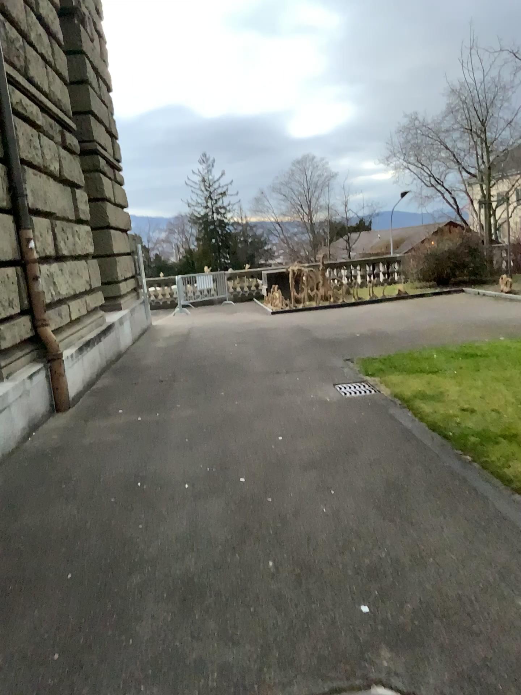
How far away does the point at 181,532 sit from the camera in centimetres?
328

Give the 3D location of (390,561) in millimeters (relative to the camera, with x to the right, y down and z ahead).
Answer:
(642, 1084, 2822)

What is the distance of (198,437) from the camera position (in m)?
4.96

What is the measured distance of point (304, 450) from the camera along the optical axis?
448 centimetres

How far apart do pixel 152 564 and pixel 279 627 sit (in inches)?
32.9

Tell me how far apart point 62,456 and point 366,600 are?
2978 mm

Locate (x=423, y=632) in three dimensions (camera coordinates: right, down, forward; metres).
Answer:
(0.65, 1.16, 2.29)

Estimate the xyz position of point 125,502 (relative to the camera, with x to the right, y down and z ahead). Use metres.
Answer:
(-0.86, 1.04, 3.71)

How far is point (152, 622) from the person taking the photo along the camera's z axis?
2482 millimetres

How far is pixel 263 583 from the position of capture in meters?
2.72

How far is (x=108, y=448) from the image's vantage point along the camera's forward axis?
4.80 m

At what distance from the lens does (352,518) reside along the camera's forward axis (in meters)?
3.31

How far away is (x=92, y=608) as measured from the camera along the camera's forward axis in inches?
102

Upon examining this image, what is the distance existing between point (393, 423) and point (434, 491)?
4.64 ft

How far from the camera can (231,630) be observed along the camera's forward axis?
94.3 inches

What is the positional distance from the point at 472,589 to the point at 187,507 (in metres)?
1.73
